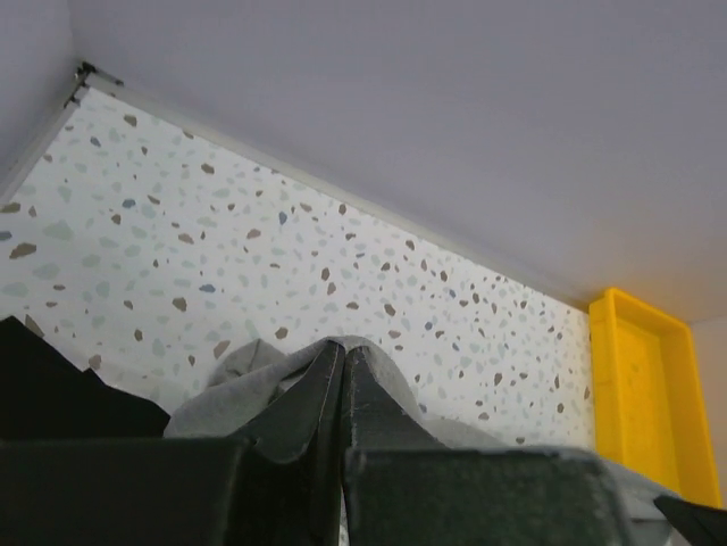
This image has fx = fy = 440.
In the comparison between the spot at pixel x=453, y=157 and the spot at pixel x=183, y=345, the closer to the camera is the spot at pixel x=183, y=345.
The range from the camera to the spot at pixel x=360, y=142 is 64 cm.
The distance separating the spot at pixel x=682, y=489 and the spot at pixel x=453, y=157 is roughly 75 cm.
